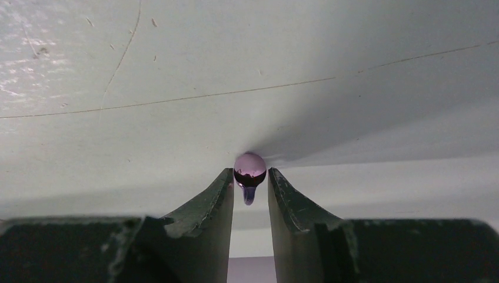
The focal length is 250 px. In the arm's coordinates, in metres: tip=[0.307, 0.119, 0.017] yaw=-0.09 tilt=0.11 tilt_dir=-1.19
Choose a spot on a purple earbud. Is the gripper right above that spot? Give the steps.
Purple earbud: at (250, 168)
Going straight down, the gripper lands at: (250, 171)
Offset right in the image ≈ 0.000 m
Offset up in the image ≈ 0.011 m
Image right, in the arm's axes = (cos(yaw), sin(yaw)) = (cos(-0.09), sin(-0.09)) = (0.996, -0.090)
Image up, in the arm's axes = (-sin(yaw), cos(yaw)) = (0.090, 0.996)
Move = offset right * image right + offset up * image up = 0.000 * (0.996, -0.090) + 0.011 * (0.090, 0.996) = (0.001, 0.011) m
New position = tip + move = (0.307, 0.119) + (0.001, 0.011) = (0.308, 0.130) m
Length of the move = sqrt(0.001^2 + 0.011^2) = 0.011 m
Lined up (within 0.02 m)? 0.011 < 0.02, so yes
